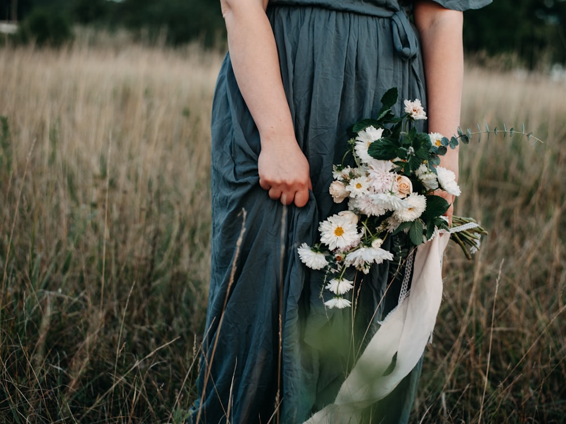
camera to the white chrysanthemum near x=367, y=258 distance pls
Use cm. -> 115
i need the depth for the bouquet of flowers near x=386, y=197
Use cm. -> 112
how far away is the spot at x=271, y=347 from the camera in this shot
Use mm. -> 1275
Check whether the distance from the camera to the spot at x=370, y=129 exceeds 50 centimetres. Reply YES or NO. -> YES
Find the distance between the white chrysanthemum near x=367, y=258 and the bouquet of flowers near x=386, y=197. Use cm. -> 10
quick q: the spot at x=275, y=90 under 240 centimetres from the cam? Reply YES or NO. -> YES
